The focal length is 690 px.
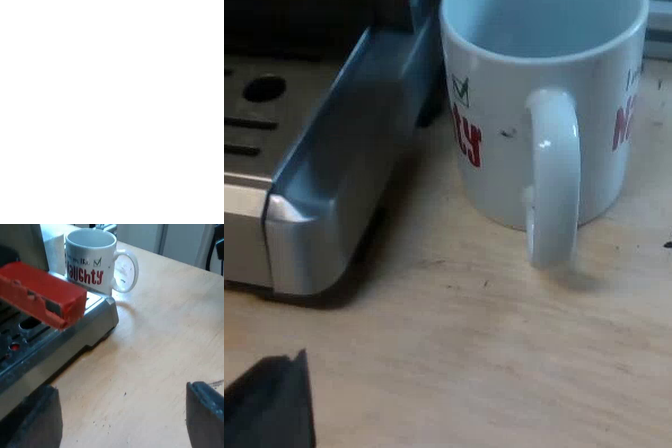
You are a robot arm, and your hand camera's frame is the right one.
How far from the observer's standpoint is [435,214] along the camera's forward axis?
326 mm

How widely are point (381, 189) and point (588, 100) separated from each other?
0.101m

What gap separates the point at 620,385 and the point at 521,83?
11.9 centimetres

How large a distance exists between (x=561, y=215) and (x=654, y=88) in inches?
6.33

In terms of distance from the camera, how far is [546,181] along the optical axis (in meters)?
0.237

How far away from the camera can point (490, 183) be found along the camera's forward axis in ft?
0.983

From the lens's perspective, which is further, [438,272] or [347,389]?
[438,272]

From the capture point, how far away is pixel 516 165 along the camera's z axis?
0.283m

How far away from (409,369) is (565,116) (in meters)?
0.115

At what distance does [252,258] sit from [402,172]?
9.5 centimetres

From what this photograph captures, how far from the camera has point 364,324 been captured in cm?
28.9

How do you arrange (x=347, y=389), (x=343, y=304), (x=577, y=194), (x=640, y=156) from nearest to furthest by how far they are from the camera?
1. (x=577, y=194)
2. (x=347, y=389)
3. (x=343, y=304)
4. (x=640, y=156)

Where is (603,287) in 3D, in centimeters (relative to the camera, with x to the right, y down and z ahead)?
(6.6, 2.7, 28.9)

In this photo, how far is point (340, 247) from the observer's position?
28.0cm

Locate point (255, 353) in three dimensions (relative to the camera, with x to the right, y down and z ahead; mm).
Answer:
(-78, 53, 285)

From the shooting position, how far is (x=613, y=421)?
24.8 centimetres

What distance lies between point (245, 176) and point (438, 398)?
0.113 metres

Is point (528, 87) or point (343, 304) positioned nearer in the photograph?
point (528, 87)

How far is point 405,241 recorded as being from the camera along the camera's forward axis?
1.041ft

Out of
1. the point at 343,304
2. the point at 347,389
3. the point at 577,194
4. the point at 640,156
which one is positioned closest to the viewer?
the point at 577,194

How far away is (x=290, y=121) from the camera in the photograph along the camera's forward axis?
29.3cm

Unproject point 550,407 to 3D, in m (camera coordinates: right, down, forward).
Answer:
(0.038, 0.069, 0.255)
